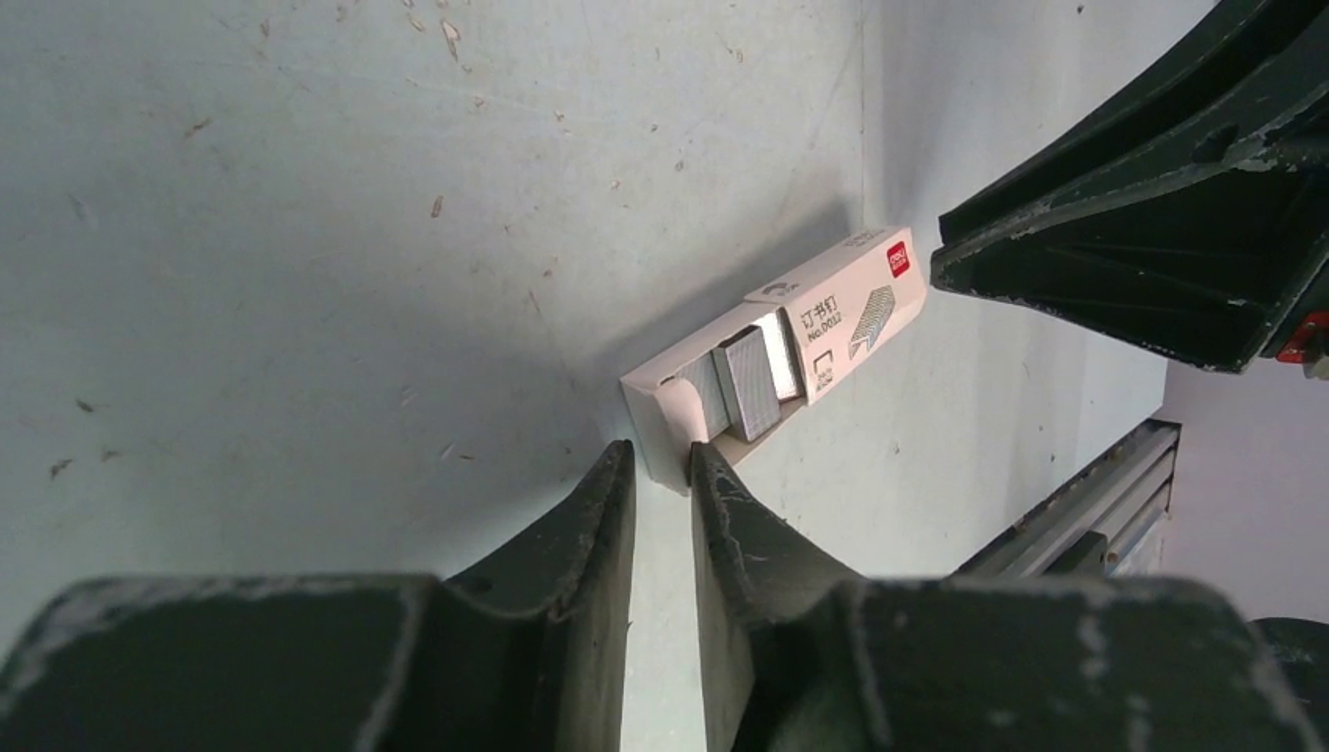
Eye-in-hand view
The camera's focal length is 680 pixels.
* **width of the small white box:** 1.2 inches
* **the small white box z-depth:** 6.8 inches
